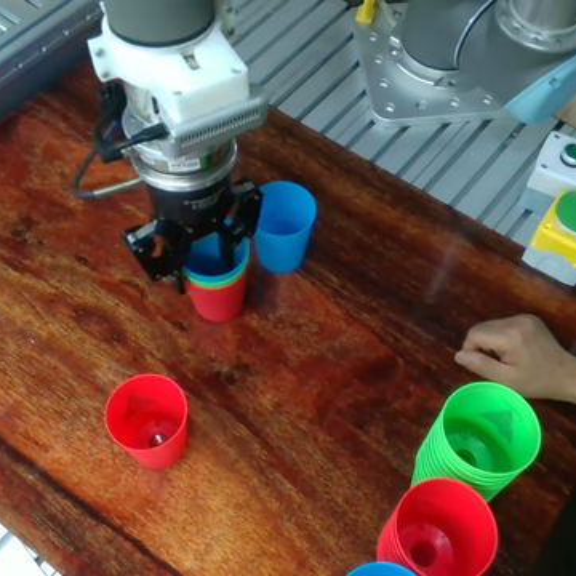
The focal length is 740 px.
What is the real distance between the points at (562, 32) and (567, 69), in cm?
4.4
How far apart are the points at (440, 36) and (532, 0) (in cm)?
15.5
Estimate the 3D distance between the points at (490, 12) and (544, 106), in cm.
13.1
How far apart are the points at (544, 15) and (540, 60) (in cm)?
5.4
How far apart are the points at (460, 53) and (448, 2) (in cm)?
6.2
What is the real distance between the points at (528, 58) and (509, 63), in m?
0.025
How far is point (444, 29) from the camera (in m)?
0.924
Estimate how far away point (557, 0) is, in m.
0.779
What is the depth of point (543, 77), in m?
0.849
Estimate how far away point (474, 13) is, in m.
0.894
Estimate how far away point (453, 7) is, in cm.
90.5
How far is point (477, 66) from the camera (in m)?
0.906
